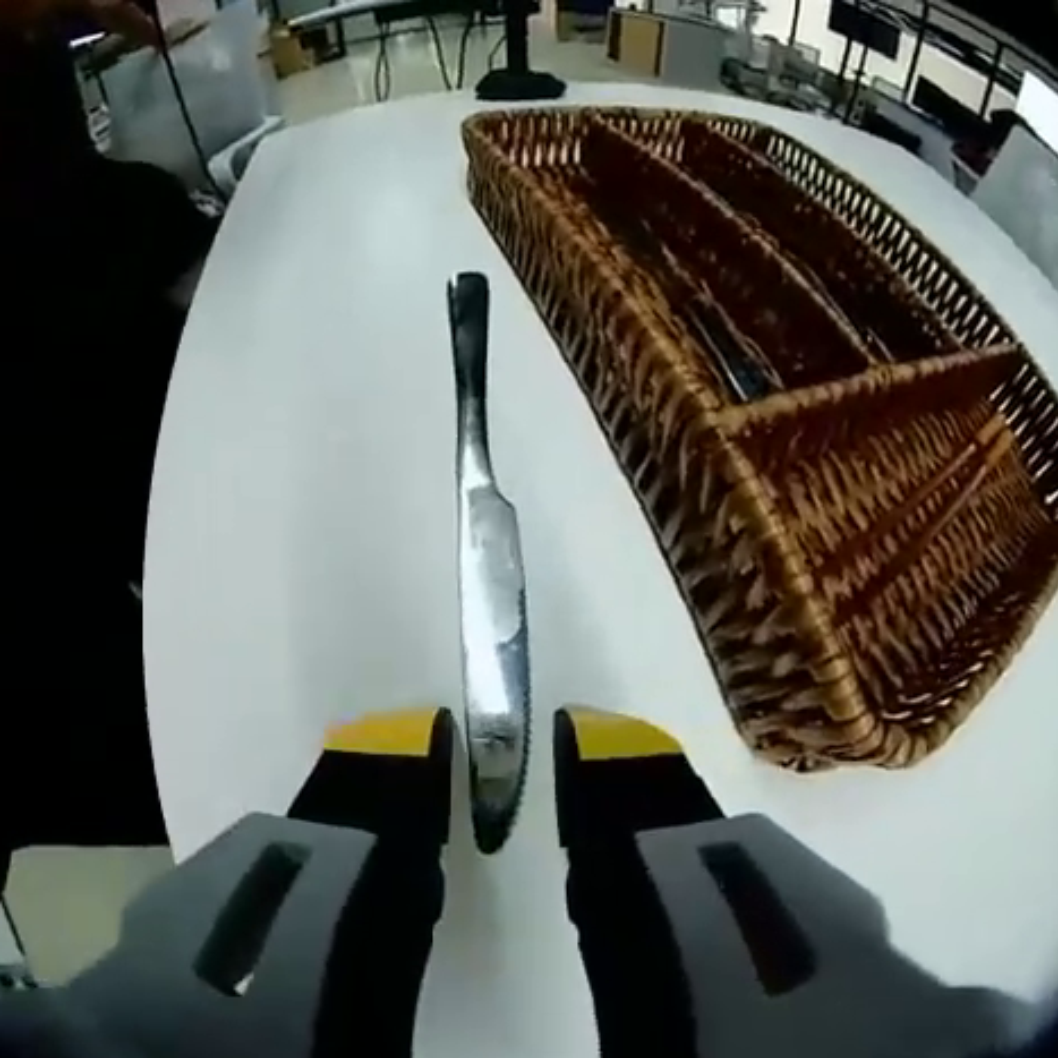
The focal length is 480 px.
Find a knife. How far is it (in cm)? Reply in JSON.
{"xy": [492, 567], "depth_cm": 13.9}
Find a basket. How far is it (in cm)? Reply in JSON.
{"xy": [855, 463], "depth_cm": 14.8}
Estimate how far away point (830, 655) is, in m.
0.08
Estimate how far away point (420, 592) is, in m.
0.14
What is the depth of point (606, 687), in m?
0.12
